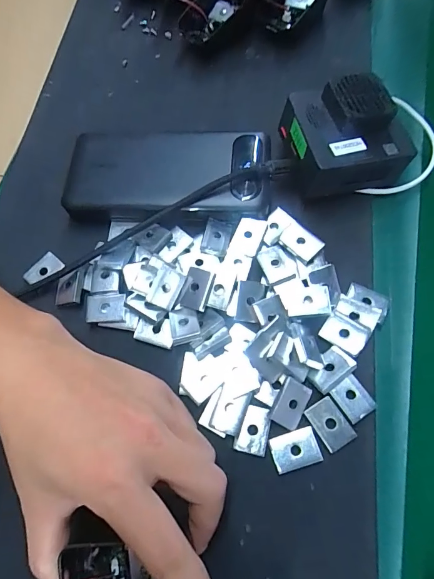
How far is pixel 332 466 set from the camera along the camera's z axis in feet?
0.733

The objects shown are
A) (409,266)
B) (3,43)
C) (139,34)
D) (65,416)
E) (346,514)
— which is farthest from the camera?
(3,43)

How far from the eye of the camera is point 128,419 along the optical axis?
188mm

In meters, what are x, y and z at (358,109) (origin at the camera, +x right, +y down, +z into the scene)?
(0.097, -0.123, 0.257)

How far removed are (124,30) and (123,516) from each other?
1.387 feet

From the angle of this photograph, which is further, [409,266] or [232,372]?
[409,266]

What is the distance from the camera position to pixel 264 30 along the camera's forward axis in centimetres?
34.8

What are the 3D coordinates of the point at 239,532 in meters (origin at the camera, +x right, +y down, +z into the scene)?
(0.013, 0.140, 0.218)

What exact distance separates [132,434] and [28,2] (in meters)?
0.950

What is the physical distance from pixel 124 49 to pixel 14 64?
2.585ft

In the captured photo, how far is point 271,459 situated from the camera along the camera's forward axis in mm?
228

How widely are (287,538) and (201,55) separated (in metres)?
0.391

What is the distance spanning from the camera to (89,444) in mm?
175

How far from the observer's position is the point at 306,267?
262mm

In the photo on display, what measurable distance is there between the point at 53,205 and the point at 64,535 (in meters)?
0.253

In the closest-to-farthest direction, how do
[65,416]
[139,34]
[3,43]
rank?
[65,416], [139,34], [3,43]

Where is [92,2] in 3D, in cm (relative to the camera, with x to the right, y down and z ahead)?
(-13.0, -30.1, 39.5)

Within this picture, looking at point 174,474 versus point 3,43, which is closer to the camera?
point 174,474

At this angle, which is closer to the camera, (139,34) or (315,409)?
(315,409)

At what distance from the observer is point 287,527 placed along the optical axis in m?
0.216

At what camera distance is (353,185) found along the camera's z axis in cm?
27.5

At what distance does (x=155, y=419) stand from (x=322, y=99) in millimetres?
242

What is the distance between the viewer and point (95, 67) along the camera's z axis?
36.6 cm
